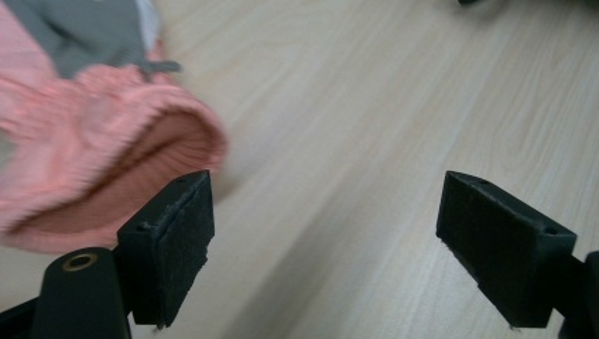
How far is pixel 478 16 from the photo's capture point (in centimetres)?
25.6

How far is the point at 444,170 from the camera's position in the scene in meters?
0.189

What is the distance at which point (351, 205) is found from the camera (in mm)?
174

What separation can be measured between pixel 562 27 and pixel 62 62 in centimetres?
36.6

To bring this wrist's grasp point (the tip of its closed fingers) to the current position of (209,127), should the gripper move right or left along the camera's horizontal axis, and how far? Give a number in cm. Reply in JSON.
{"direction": "left", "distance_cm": 5.1}

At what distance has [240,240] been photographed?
0.526ft

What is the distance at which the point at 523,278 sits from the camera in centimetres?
6.7

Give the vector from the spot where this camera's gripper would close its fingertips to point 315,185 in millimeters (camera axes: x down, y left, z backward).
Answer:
(2, 0, -64)

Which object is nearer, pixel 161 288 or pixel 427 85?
pixel 161 288

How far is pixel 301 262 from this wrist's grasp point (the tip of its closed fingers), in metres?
0.061

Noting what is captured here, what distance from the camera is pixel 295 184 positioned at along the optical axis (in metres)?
0.177

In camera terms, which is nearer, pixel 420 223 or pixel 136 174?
pixel 136 174

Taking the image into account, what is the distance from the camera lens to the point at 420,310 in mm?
154

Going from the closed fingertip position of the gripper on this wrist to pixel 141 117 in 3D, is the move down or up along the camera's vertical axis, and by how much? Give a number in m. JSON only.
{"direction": "up", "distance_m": 0.029}

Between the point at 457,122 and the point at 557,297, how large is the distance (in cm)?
16.0

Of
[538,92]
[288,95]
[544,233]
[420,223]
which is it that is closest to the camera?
[544,233]

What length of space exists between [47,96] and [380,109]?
183mm

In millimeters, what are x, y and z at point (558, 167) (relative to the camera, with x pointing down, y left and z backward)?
(-2, -169, -198)

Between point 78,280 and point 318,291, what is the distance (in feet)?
0.384

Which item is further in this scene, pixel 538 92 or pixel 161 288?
pixel 538 92

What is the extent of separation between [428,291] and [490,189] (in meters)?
0.098

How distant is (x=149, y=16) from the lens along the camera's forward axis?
19.5 centimetres

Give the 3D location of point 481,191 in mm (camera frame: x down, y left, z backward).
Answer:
(6, -47, -79)

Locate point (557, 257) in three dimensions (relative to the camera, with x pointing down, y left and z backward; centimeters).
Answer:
(1.8, -5.4, -6.3)

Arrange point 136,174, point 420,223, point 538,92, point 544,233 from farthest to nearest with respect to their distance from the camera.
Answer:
1. point 538,92
2. point 420,223
3. point 136,174
4. point 544,233

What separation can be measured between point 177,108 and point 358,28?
16.7 centimetres

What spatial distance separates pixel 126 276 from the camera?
2.56 inches
